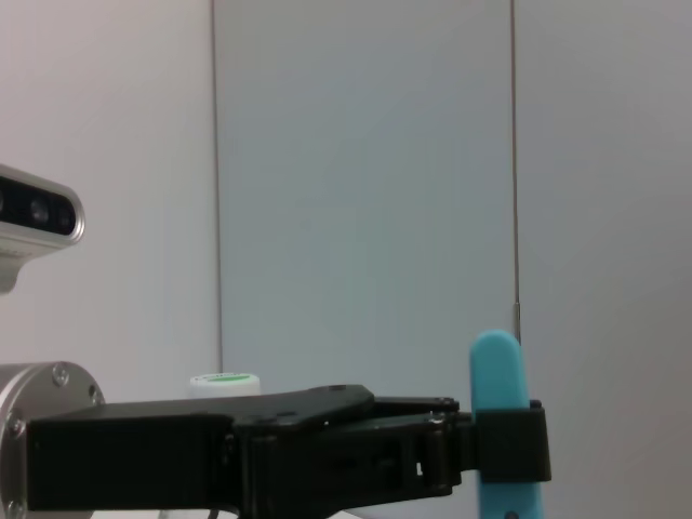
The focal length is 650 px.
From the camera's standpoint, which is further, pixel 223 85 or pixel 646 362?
pixel 223 85

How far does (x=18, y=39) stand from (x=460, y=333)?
532 mm

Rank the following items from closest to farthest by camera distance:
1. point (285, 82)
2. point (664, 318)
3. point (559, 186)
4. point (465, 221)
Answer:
1. point (664, 318)
2. point (559, 186)
3. point (465, 221)
4. point (285, 82)

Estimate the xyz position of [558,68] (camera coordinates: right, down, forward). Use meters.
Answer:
(0.149, -0.140, 0.481)

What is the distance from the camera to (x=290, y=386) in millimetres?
696

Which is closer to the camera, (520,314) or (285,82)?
(520,314)

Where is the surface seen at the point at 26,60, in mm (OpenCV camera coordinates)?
(-334, -206, 676)

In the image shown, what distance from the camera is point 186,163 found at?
30.55 inches

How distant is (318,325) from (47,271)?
28.9cm

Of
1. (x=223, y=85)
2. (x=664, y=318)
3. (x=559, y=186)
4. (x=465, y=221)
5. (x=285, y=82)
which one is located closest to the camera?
(x=664, y=318)

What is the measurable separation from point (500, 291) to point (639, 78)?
180 mm

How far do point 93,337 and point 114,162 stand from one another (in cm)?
19.3

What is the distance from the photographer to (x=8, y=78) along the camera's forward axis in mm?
666

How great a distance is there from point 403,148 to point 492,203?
107mm

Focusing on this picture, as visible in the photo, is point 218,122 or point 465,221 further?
point 218,122

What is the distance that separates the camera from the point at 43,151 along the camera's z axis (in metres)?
0.69

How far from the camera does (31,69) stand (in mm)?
679

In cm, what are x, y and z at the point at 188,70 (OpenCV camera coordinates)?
(-19.5, -22.5, 78.0)

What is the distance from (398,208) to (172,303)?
12.65 inches

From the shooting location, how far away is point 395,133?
591 mm

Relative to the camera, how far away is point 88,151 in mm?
712

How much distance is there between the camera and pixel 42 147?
68.5 cm

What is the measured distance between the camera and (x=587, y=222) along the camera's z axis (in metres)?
0.47
